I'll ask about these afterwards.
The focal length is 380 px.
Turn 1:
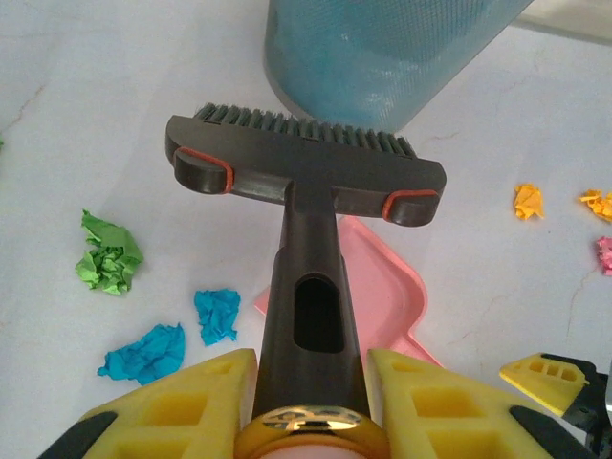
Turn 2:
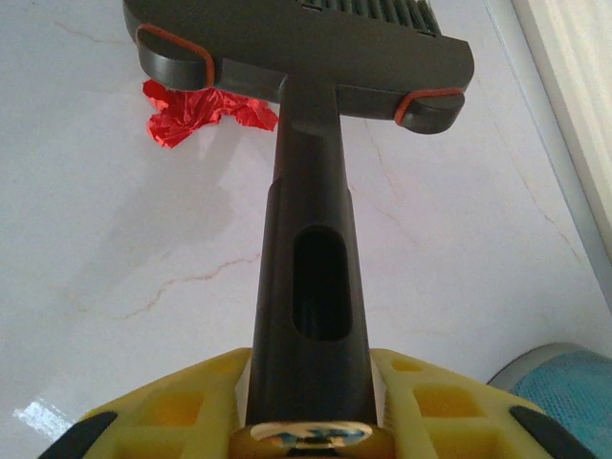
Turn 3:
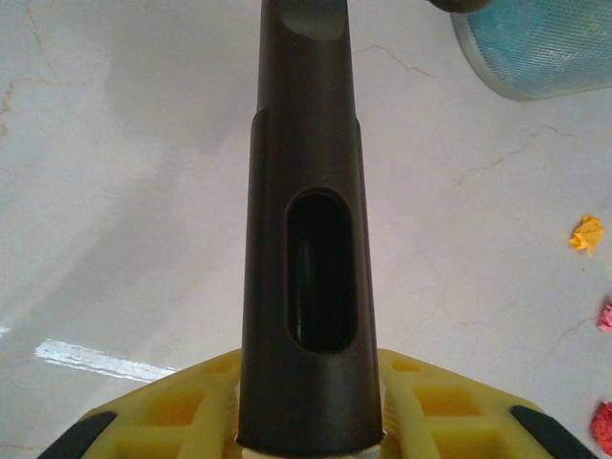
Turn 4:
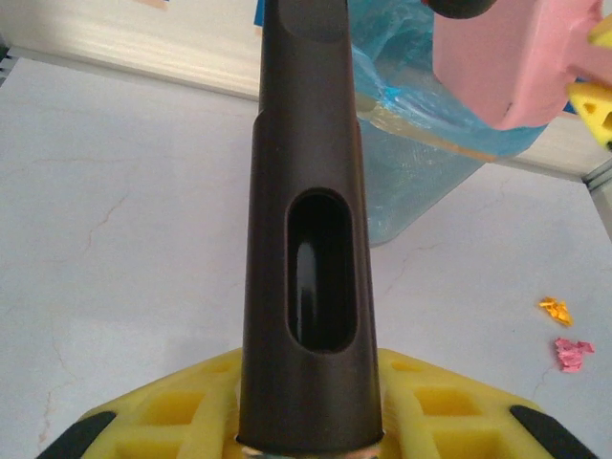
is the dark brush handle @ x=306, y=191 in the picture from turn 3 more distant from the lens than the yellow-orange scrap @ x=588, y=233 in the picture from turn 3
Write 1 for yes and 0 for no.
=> 0
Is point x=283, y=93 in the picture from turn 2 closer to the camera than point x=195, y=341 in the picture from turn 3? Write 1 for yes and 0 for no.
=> 1
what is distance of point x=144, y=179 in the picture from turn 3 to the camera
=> 0.262 meters
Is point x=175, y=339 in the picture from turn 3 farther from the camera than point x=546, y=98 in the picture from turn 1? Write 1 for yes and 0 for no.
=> 0
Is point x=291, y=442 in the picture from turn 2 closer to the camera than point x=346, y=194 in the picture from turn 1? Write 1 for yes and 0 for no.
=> 1
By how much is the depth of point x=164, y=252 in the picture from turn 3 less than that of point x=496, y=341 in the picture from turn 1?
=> 0.138 meters
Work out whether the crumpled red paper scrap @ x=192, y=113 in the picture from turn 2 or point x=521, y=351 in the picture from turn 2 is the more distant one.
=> point x=521, y=351 in the picture from turn 2
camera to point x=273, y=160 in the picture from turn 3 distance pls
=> 0.073 meters
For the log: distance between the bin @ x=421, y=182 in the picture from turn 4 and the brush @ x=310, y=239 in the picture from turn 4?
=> 0.353 meters
